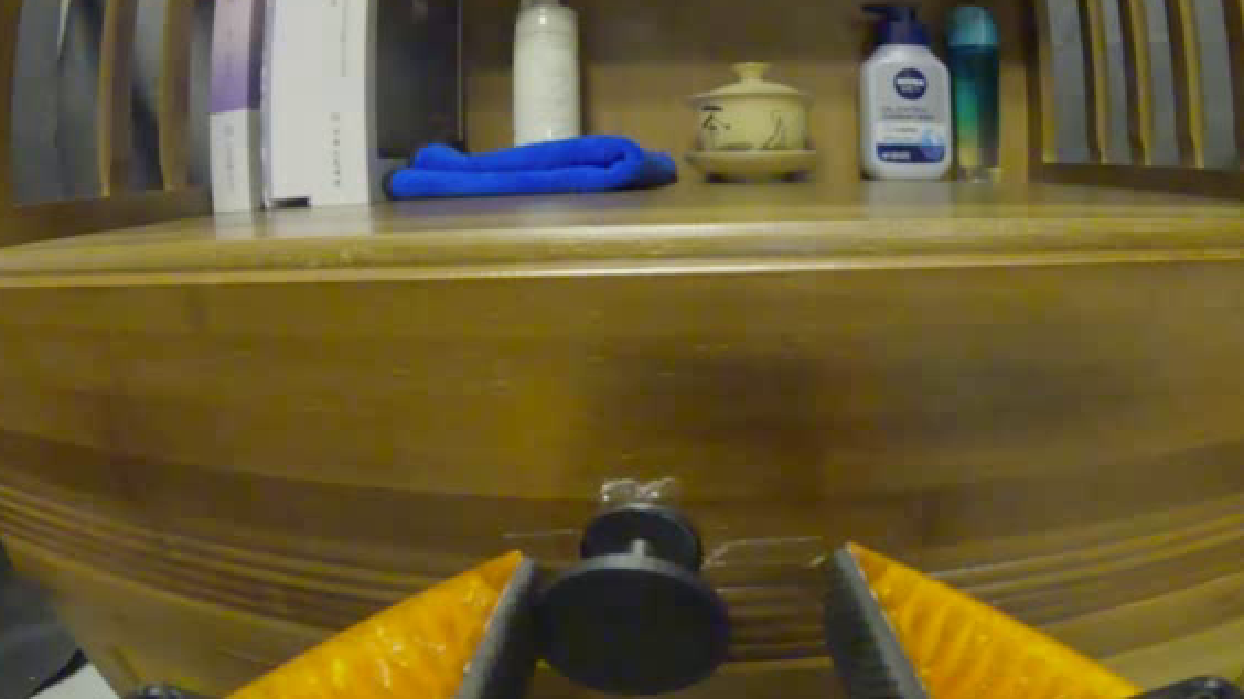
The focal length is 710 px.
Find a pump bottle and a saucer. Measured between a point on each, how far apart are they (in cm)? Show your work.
Pump bottle: pixel (903, 95), depth ~ 42.7 cm
Saucer: pixel (755, 166), depth ~ 39.9 cm
Gap in the image plane ~ 11.7 cm
Depth gap = 42.7 - 39.9 = 2.8 cm
Distance = sqrt(gap in the image plane**2 + depth gap**2) = sqrt(11.7**2 + 2.8**2) = 12.0 cm
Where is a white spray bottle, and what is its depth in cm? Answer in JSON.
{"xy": [545, 45], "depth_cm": 42.1}
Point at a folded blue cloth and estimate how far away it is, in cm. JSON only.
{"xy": [530, 170], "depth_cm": 33.7}
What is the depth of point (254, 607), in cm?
15.2
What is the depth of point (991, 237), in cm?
13.1
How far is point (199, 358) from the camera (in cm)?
13.8
